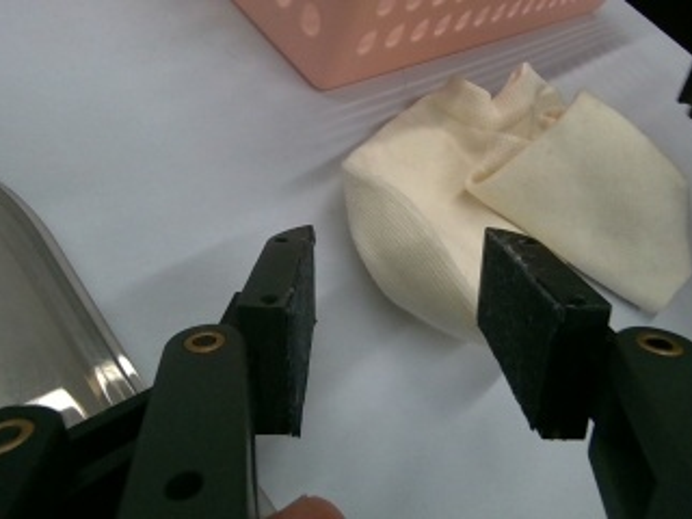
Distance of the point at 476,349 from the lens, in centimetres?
The camera is separated from the point at 476,349 by 14.1 centimetres.

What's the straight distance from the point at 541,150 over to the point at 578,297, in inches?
Between the point at 541,150 and the point at 578,297, the distance is 4.3 inches.

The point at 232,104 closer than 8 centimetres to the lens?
No

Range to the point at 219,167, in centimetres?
The point at 219,167 sits 14.0 centimetres from the camera.

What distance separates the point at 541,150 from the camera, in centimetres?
In camera coordinates, the point at 541,150 has a depth of 16.5 centimetres.

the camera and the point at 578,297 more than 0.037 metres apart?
Yes

